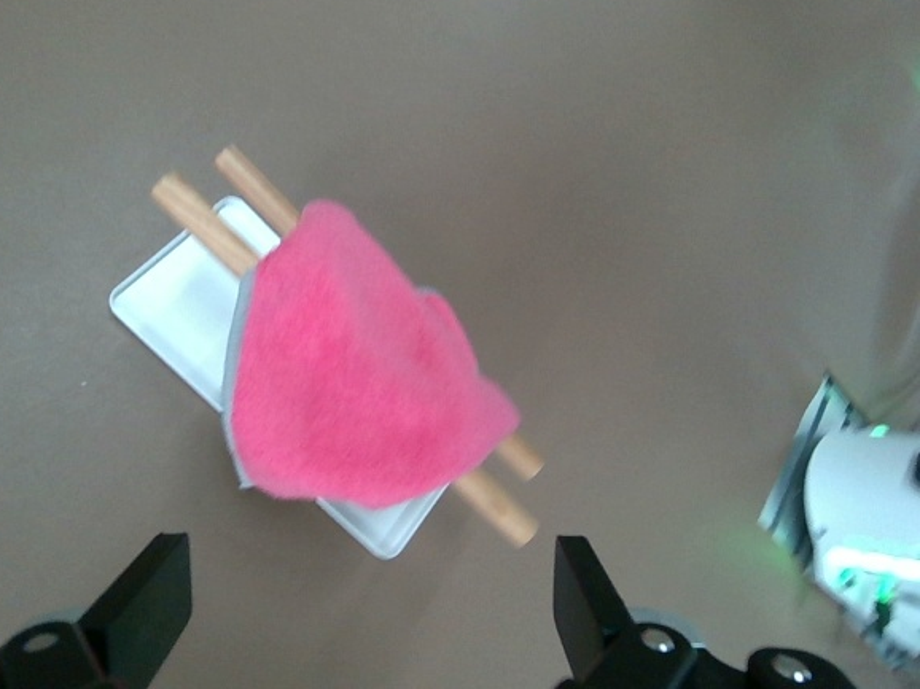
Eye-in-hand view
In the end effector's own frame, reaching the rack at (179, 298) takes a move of 134 millimeters left, 53 millimeters up and 215 millimeters forward.
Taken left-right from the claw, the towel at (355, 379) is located 16 millimeters left.
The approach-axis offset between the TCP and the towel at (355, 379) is 106 millimeters.
